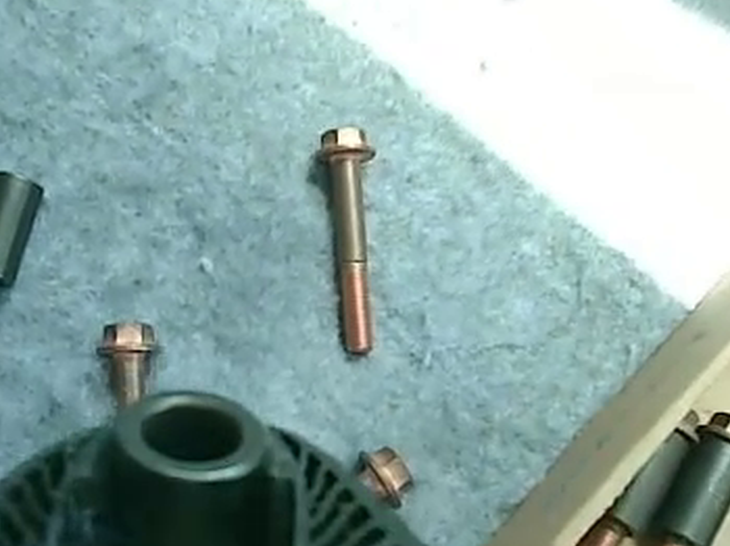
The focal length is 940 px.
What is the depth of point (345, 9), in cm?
33.8
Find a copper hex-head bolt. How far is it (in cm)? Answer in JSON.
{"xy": [345, 146], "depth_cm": 30.8}
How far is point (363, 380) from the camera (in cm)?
30.7
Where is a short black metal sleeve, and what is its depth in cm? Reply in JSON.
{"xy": [3, 226], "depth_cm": 29.5}
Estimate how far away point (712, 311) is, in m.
0.301
